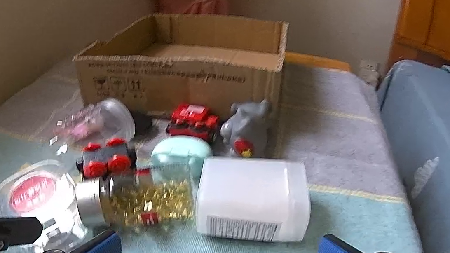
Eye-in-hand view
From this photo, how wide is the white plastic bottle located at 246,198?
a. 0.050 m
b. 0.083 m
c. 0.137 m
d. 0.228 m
b.
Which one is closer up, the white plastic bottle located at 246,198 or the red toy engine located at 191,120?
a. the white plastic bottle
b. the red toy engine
a.
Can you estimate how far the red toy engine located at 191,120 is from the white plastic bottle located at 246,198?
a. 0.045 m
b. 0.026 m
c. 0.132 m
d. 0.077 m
c.
